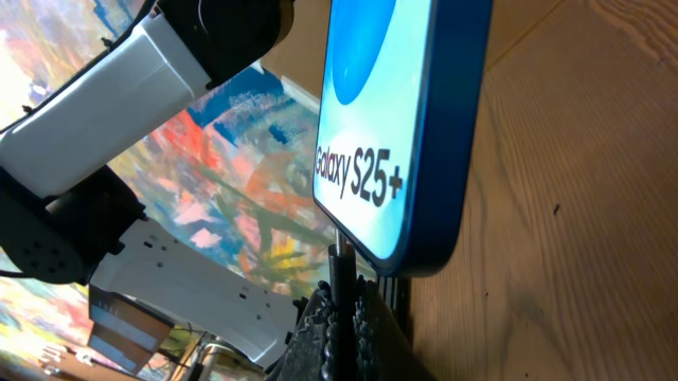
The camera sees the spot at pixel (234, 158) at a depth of 1.013 m.
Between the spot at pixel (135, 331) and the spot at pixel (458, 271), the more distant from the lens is the spot at pixel (135, 331).
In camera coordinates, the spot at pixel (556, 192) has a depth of 0.380 m.
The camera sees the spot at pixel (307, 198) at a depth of 1.061 m.
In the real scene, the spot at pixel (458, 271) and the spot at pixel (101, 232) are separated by 0.402 m, point to point.
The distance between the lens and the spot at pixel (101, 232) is 0.304 m.
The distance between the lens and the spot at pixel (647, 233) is 0.278 m.
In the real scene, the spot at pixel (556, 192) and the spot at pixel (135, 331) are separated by 1.934 m, point to point.
